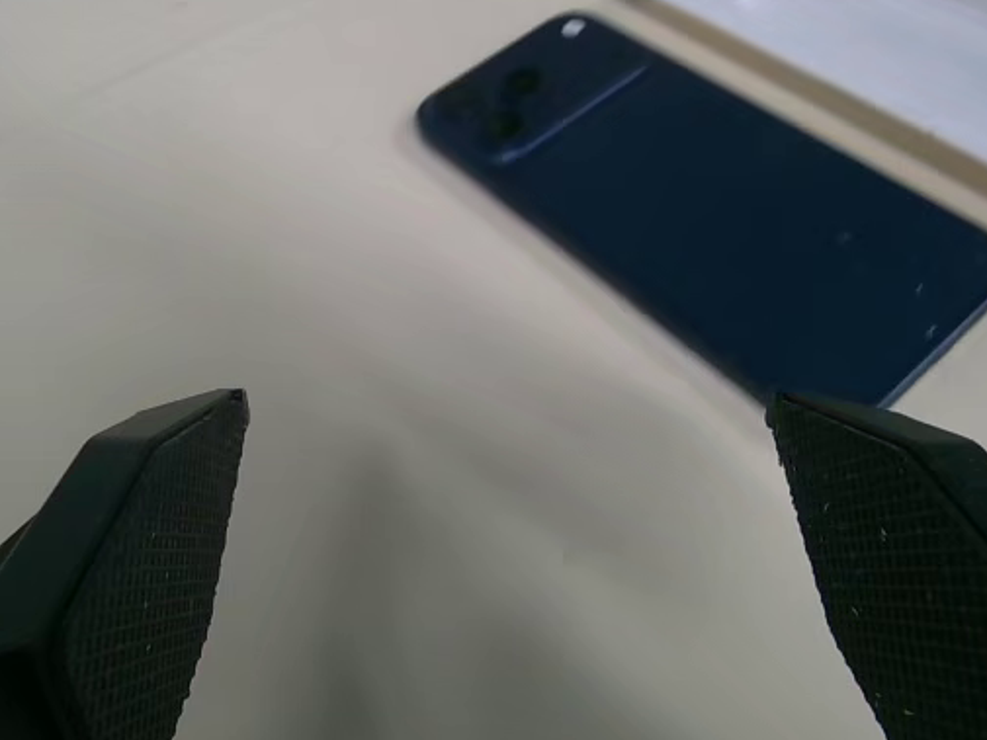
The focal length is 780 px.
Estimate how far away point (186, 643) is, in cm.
7.6
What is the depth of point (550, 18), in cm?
24.5
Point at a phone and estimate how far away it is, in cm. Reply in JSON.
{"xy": [857, 286], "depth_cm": 17.9}
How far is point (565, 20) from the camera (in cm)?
24.3
